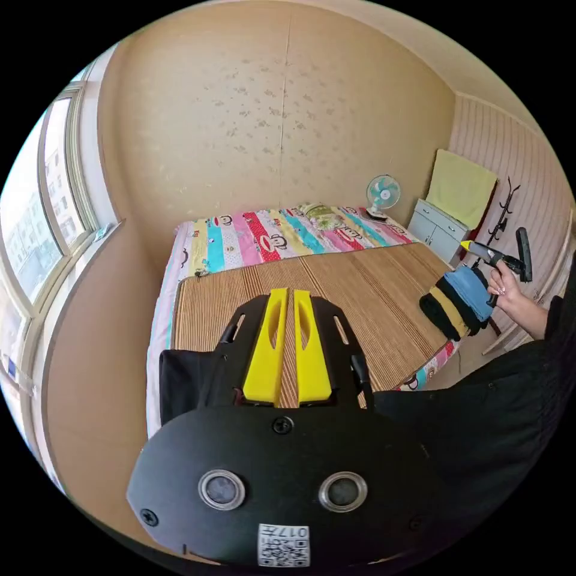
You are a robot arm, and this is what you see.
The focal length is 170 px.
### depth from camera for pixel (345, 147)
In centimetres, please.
124.5 cm.

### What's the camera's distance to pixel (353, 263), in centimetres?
107.2 cm.

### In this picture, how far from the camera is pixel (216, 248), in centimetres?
102.9 cm.

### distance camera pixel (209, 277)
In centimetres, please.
83.8 cm.

